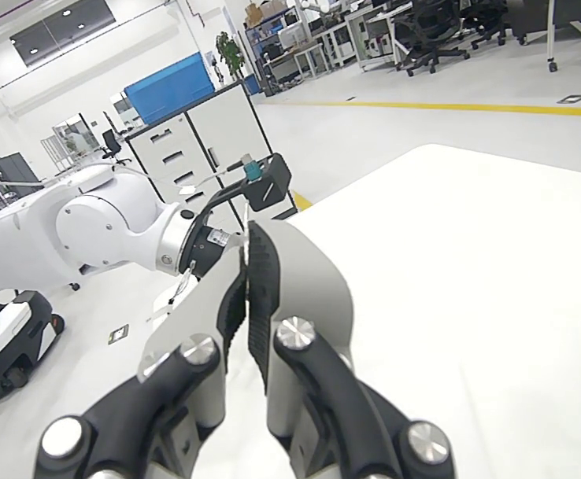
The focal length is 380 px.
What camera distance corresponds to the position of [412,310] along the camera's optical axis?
40.9cm

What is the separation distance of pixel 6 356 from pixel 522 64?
442.9 cm

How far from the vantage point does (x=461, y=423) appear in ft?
0.958

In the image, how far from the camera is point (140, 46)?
6.234m

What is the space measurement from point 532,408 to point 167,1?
25.209 feet

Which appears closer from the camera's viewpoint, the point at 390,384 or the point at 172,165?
the point at 390,384

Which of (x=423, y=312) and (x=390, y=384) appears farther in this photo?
(x=423, y=312)

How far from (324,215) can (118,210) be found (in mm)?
385

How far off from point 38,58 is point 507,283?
7.657 meters

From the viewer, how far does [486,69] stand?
359.2cm

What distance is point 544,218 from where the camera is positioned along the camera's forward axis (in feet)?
1.467

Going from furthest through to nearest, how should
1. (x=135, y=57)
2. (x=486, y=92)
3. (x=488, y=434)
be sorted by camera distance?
(x=135, y=57), (x=486, y=92), (x=488, y=434)

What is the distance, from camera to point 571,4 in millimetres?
2692

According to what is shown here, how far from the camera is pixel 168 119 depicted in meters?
2.156

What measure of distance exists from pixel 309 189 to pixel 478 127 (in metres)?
1.160

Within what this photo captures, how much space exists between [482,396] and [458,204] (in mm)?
295

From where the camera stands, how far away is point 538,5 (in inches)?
131.53

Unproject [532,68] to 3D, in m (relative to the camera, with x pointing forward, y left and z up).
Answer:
(3.080, -1.849, 1.312)

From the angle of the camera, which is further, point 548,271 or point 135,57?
point 135,57

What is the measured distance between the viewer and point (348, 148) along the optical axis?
3.357m

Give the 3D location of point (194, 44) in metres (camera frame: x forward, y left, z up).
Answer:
(6.506, 1.684, 3.542)

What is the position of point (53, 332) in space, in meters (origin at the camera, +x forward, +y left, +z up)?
(2.494, 1.720, -0.679)

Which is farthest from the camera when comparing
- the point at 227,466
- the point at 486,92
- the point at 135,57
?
the point at 135,57
